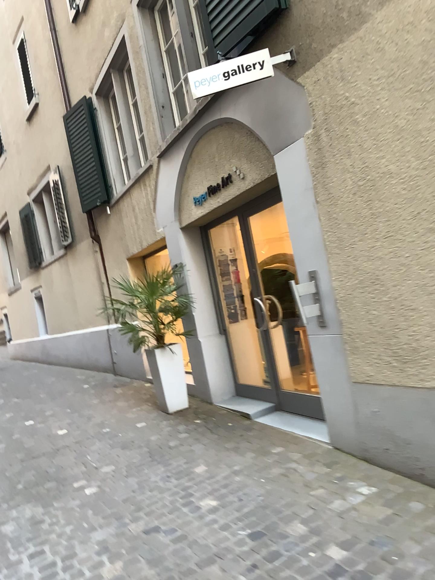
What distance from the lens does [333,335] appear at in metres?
3.34

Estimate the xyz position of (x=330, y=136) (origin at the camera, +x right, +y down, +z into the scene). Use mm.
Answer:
(695, -941, 3008)

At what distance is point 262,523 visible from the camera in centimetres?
266

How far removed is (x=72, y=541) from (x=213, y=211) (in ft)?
9.50

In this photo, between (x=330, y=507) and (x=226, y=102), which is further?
(x=226, y=102)

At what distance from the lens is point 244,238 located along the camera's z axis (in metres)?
4.63

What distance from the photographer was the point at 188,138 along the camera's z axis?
4816 millimetres

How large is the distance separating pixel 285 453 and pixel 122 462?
135 centimetres

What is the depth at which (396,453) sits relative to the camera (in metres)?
2.92

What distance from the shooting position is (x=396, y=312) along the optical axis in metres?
2.78

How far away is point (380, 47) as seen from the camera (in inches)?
101

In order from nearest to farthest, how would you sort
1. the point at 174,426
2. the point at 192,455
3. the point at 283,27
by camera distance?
the point at 283,27
the point at 192,455
the point at 174,426

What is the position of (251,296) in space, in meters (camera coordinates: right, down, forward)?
(0.32, 0.08, 4.70)

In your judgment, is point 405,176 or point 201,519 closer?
point 405,176

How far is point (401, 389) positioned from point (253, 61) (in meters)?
2.25

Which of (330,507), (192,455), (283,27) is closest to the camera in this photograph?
(330,507)

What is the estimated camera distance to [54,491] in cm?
360

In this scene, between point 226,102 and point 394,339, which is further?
point 226,102

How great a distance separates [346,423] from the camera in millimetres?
3320

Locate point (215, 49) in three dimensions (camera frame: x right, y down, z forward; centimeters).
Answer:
(-2, -179, 366)

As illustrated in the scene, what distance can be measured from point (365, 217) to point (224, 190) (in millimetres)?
1762

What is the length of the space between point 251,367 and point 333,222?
7.39ft

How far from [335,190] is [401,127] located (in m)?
0.61
